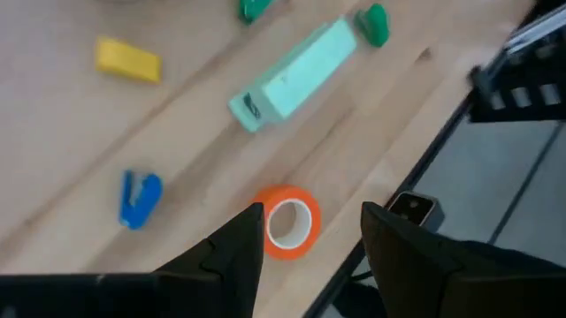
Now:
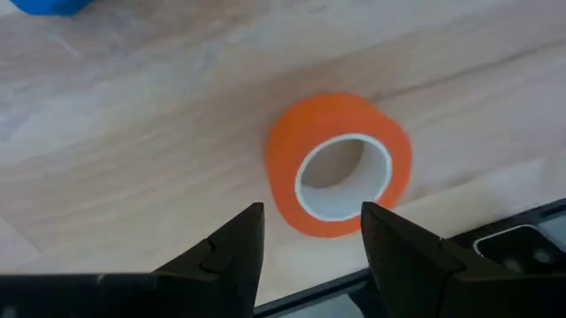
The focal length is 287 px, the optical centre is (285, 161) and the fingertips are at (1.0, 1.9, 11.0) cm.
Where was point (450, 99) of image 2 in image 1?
[318, 161]
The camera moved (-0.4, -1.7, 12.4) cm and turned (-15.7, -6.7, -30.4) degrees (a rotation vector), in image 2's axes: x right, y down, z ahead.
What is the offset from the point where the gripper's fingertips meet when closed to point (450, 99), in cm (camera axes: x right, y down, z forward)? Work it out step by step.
In image 1: (318, 161)
Lens distortion: small
With the camera's turn undone = (318, 161) rotated by (15.7, 6.7, 30.4) degrees = (369, 110)
Shift in x = 369 - 450 = -81 px
Pixels from centre = 369 - 285 = 84 px
Depth = (focal length × move right - pixels from centre × move ahead) / shift = (287 × (-0.4) - 84 × 12.4) / (-81) = (-114.8 - 1041.6) / (-81) = -1156.4 / (-81) = 14.3 cm
Right of the camera = (x - centre x) × depth / focal length = (450 - 285) × 14.3 / 287 = 8.2 cm
Down from the camera = (y - centre y) × depth / focal length = (99 - 161) × 14.3 / 287 = -3.1 cm
Offset = (right, down, depth) - fingertips = (8.2, -3.1, 14.3) - (1.0, 1.9, 11.0) = (7.2, -5.0, 3.3) cm
If I closed now, would that point be between the fingertips? no
